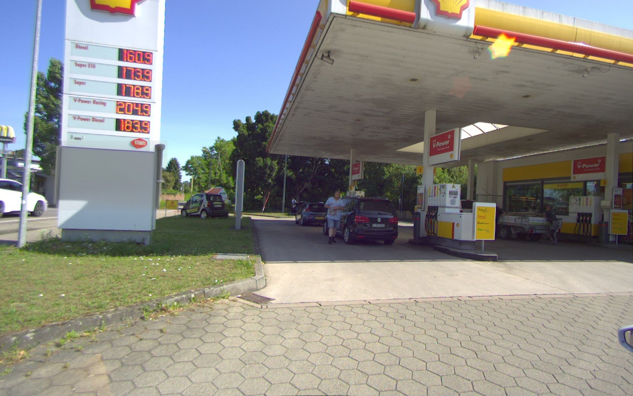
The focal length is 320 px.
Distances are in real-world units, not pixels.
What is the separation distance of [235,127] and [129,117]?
104 ft

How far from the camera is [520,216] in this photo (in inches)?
553

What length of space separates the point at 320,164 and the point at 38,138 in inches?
1906

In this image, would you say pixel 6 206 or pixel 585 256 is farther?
pixel 6 206

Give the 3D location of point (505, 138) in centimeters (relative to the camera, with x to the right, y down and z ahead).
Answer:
(957, -303, 1662)

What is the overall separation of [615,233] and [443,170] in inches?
798

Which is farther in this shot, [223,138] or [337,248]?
[223,138]

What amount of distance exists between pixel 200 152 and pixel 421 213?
53.3 m

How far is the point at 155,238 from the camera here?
27.0ft

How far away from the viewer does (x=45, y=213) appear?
1624 centimetres

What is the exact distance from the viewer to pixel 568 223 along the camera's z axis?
1533 cm

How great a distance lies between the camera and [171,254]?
696 centimetres

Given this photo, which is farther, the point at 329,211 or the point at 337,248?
the point at 329,211

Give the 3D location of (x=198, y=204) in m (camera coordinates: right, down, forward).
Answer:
(-7.02, 0.21, 18.87)

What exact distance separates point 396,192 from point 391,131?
19.6 meters

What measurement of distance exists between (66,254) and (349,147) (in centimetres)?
1660

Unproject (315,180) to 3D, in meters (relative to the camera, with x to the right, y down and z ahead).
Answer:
(-0.40, -2.45, 40.37)

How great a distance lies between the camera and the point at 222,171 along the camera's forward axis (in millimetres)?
53216

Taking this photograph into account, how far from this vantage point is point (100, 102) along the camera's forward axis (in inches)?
304

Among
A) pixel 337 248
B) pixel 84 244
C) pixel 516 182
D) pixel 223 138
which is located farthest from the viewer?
pixel 223 138

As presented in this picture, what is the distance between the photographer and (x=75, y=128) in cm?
756

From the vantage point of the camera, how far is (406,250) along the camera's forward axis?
9612mm

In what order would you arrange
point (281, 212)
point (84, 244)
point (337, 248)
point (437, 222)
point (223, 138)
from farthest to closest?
point (223, 138) → point (281, 212) → point (437, 222) → point (337, 248) → point (84, 244)
